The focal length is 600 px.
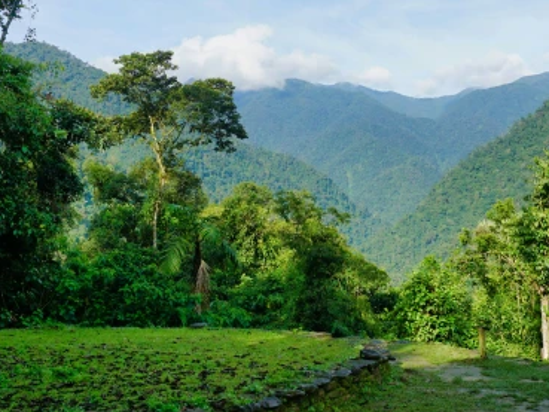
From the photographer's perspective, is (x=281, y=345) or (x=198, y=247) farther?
(x=198, y=247)

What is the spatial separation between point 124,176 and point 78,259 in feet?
54.1

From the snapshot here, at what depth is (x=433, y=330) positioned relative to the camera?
1523 centimetres

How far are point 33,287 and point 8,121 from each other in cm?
291

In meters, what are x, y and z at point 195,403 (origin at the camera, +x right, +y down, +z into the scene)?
(-0.61, 1.58, 4.96)

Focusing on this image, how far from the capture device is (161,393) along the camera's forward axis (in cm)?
522

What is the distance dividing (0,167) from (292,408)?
6.71 meters

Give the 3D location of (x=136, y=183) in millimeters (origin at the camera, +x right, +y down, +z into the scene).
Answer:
(-6398, -1089, 28739)

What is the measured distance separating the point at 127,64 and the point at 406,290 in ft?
60.4

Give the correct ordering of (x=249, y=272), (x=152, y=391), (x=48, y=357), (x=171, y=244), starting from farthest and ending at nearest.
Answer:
(x=249, y=272) → (x=171, y=244) → (x=48, y=357) → (x=152, y=391)

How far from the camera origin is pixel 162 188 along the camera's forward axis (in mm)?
28476

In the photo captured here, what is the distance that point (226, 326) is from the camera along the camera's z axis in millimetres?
13452

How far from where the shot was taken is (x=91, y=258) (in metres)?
13.1

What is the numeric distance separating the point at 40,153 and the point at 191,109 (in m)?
17.2

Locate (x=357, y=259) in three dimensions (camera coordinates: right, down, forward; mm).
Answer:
(2949, 1852, 20784)

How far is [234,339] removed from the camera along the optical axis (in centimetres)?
912

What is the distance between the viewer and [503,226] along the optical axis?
15695mm

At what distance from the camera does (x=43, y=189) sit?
13894mm

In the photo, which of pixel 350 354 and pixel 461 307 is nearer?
pixel 350 354

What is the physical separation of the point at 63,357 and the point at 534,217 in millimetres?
10730

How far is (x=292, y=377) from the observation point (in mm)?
6277

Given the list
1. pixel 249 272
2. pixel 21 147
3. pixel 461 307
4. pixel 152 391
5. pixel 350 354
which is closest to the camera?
pixel 152 391

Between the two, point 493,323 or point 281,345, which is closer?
point 281,345
